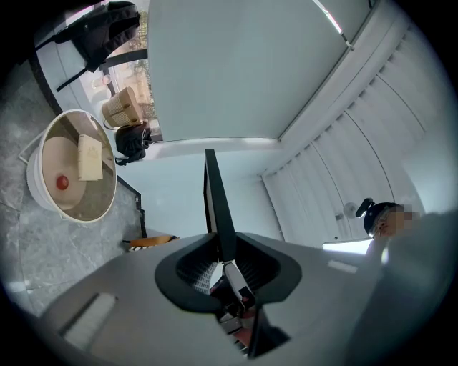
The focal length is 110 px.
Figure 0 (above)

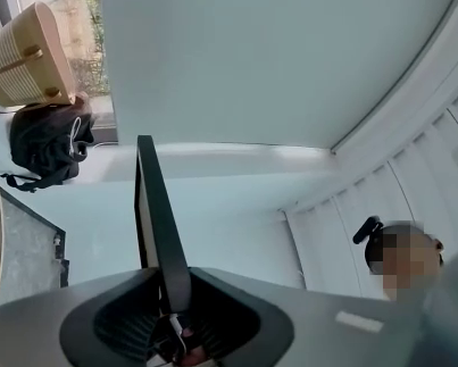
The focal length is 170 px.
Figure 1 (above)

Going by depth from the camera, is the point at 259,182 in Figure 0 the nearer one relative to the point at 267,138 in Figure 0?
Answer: No
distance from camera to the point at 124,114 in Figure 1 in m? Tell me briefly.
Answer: That's 0.63 meters.
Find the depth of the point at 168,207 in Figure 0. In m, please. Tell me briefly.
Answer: 1.81 meters, roughly.
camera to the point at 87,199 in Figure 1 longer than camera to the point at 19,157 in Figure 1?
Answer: Yes
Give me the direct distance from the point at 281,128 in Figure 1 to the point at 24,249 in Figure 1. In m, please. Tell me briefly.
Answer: Best guess: 1.95 meters.
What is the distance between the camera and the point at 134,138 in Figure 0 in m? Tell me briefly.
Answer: Looks like 0.67 meters.
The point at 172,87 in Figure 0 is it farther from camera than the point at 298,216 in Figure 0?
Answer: No
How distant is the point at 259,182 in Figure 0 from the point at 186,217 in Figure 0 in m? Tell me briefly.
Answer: My estimate is 1.86 meters.
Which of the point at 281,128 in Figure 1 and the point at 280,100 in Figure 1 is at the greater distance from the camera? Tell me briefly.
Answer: The point at 281,128 in Figure 1 is further away.
